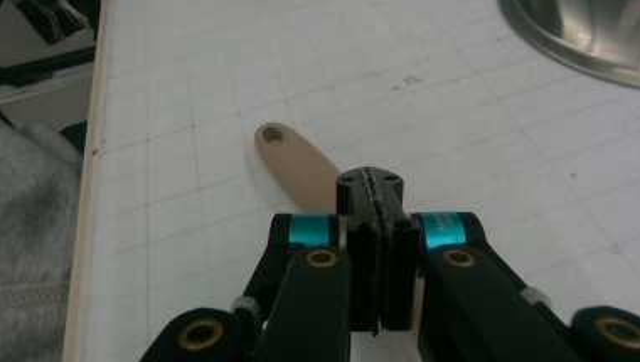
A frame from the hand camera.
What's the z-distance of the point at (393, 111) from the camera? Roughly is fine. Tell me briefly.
Looks like 17 cm.

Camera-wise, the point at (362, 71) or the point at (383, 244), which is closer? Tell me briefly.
The point at (383, 244).

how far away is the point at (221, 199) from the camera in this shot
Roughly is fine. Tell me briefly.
I'd estimate 16 cm.

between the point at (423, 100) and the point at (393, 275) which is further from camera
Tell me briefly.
The more distant is the point at (423, 100).

